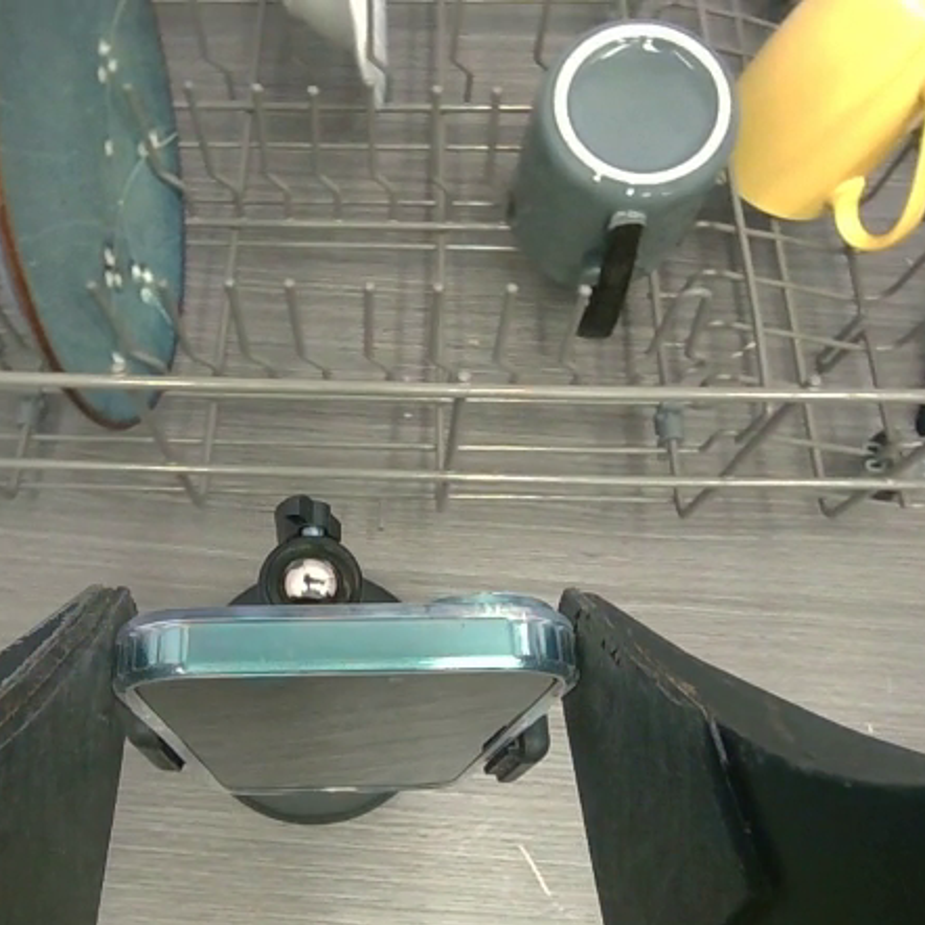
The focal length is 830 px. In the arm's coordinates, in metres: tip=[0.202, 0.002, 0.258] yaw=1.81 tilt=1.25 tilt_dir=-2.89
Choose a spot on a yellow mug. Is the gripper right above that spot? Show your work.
Yellow mug: at (848, 74)
Going straight down, the gripper lands at: (370, 739)
Error right in the picture ≈ 0.206 m
Error up in the picture ≈ 0.258 m
Picture right, in the arm's axes = (cos(yaw), sin(yaw)) = (cos(1.81), sin(1.81)) = (-0.237, 0.972)
Picture up, in the arm's axes = (-sin(yaw), cos(yaw)) = (-0.972, -0.237)
Move = error right * picture right + error up * picture up = 0.206 * (-0.237, 0.972) + 0.258 * (-0.972, -0.237) = (-0.300, 0.139) m
Goal = tip + move = (0.202, 0.002) + (-0.300, 0.139) = (-0.098, 0.141) m
Distance to move = sqrt((-0.300)^2 + 0.139^2) = 0.331 m
Lined up (within 0.02 m)? 0.331 >= 0.02, so no
